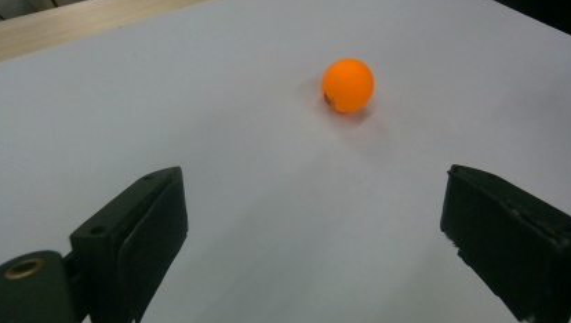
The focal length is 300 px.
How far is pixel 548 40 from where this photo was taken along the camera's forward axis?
0.334 m

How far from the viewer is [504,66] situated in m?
0.299

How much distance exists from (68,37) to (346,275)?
33.3cm

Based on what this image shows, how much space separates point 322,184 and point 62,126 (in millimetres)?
187

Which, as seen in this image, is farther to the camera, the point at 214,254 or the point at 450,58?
the point at 450,58

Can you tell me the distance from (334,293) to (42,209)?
176 mm

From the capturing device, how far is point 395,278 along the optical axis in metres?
0.170

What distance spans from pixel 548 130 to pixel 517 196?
10.09 inches

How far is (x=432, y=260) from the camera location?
0.178 meters

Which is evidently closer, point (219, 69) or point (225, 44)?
point (219, 69)

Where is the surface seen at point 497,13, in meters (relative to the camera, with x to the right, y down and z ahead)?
(0.257, -0.180, 0.361)

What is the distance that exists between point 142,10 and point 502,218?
38.2 centimetres

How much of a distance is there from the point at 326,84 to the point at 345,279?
0.134m

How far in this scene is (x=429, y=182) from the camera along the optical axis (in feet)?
0.688

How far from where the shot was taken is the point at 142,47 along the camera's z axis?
26.5 cm

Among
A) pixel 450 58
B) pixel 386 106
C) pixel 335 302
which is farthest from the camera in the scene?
pixel 450 58

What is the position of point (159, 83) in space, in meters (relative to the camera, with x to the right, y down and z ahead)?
(-0.102, -0.063, 0.242)

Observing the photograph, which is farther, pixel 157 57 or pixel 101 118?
pixel 157 57

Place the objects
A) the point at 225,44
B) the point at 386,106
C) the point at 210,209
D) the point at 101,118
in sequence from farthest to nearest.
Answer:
the point at 225,44 > the point at 386,106 > the point at 101,118 > the point at 210,209

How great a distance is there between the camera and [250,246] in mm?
173

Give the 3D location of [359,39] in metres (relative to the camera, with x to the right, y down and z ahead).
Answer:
(0.075, -0.124, 0.304)

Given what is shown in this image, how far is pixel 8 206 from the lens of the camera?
17.3cm

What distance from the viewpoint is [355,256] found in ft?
0.575
